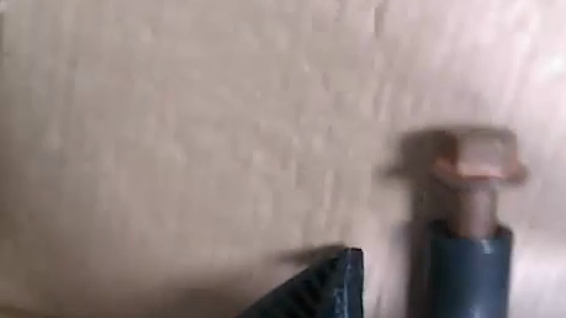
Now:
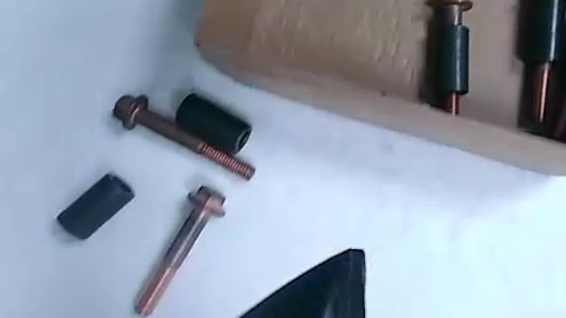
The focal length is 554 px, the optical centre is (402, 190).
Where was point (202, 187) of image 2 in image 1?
out of view
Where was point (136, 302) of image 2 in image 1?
out of view
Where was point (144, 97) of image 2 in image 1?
out of view
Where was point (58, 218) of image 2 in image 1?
out of view
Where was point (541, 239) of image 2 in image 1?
out of view
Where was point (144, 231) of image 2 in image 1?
out of view
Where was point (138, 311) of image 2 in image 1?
out of view
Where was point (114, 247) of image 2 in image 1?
out of view
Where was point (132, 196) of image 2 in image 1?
out of view
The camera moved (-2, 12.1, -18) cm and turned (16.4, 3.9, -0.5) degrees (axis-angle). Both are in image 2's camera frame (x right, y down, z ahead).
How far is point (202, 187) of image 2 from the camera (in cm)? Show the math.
Same point in image 1: out of view, so can't triangulate
Depth ≈ 27.9 cm
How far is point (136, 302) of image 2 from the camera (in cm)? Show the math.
Same point in image 1: out of view, so can't triangulate
Depth ≈ 28.7 cm
